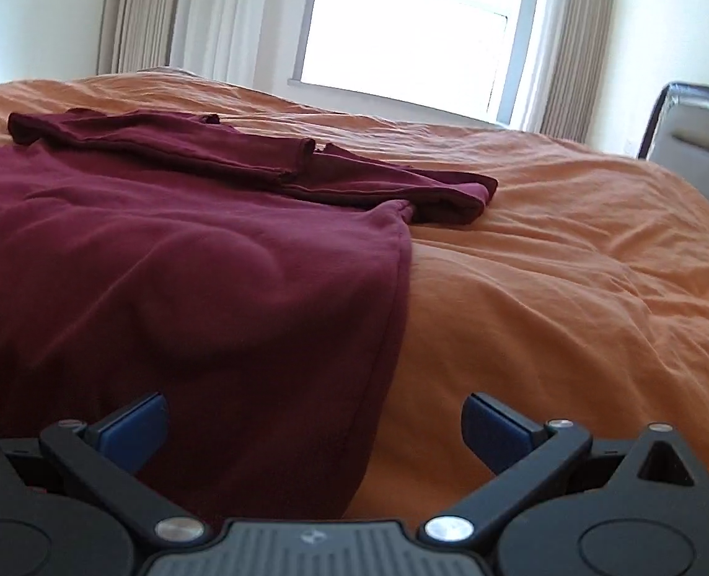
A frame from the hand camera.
closer one (the spot at pixel (226,292), the spot at pixel (674,236)) - The spot at pixel (226,292)
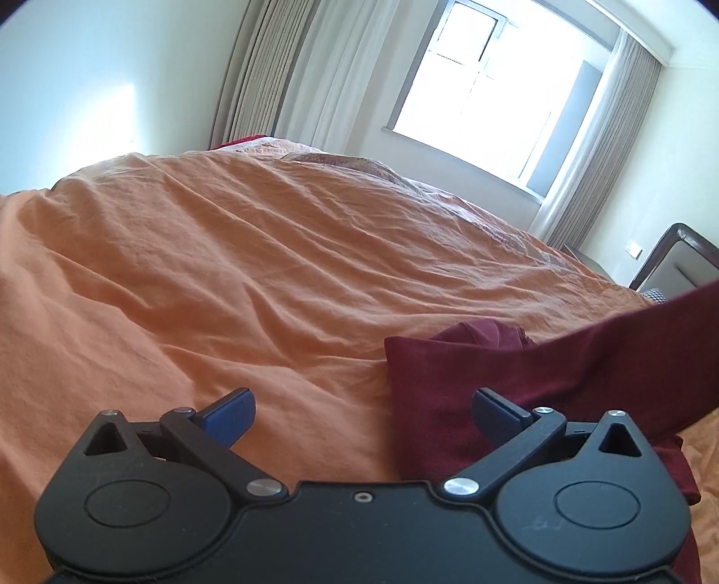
closer one (the spot at pixel (186,224), the spot at pixel (551,179)) - The spot at pixel (186,224)
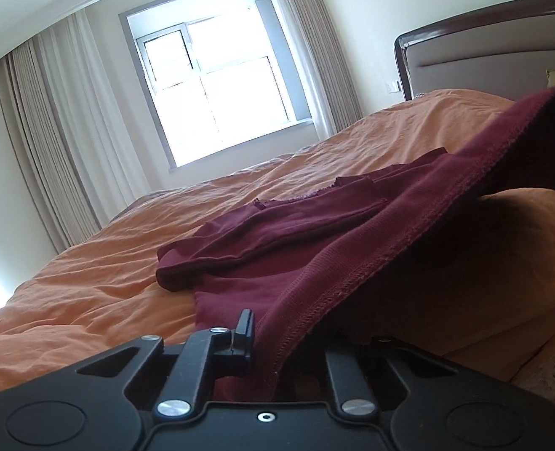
closer one (the spot at pixel (28,79), the spot at pixel (105,258)) - The spot at pixel (105,258)
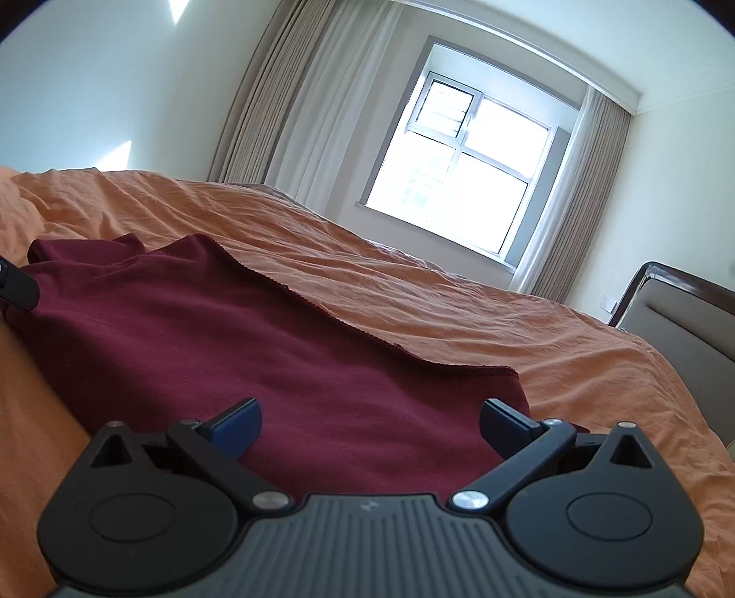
closer one (the spot at pixel (414,376), the spot at pixel (404,174)) - The spot at pixel (414,376)
